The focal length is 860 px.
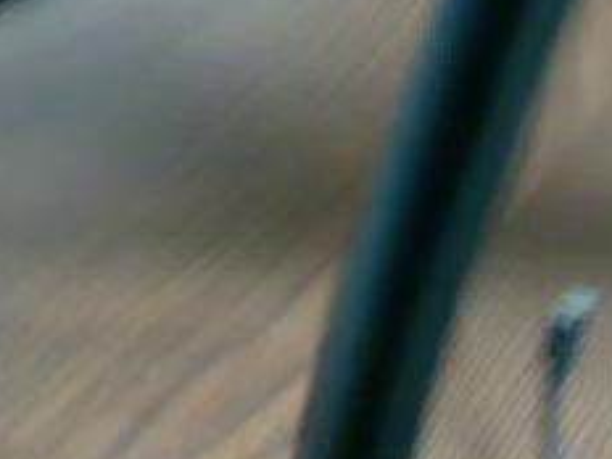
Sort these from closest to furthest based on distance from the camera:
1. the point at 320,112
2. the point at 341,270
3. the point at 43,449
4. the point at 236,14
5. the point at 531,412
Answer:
the point at 43,449 → the point at 531,412 → the point at 341,270 → the point at 320,112 → the point at 236,14

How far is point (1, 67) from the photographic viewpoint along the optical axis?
0.408 meters

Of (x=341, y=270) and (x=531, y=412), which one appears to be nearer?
(x=531, y=412)

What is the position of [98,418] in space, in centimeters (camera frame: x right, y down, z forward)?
(-7.3, 6.7, 29.8)

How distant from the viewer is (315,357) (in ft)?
1.098

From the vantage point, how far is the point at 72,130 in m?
0.390

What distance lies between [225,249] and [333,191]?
2.55 inches

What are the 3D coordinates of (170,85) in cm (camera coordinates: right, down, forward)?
(-6.7, -7.0, 42.5)

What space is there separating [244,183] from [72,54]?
0.113 metres

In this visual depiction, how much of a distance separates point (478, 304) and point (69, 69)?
22.3 centimetres

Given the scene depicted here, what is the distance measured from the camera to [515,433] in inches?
13.01

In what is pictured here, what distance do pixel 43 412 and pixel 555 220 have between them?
255 mm

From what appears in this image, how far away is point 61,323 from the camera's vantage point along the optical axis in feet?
1.052

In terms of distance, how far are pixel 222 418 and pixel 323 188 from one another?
0.131 meters

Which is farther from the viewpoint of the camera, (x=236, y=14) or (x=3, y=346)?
(x=236, y=14)

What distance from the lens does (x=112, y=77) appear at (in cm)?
41.9

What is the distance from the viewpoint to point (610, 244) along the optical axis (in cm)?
41.5

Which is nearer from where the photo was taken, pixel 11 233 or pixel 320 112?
pixel 11 233

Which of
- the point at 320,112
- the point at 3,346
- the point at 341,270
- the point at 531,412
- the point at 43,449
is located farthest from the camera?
the point at 320,112

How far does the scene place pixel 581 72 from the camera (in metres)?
0.508

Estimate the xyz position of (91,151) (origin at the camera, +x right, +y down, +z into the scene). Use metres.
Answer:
(-0.096, -0.034, 0.383)

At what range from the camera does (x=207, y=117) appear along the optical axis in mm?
414

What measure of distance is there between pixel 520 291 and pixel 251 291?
4.79 inches
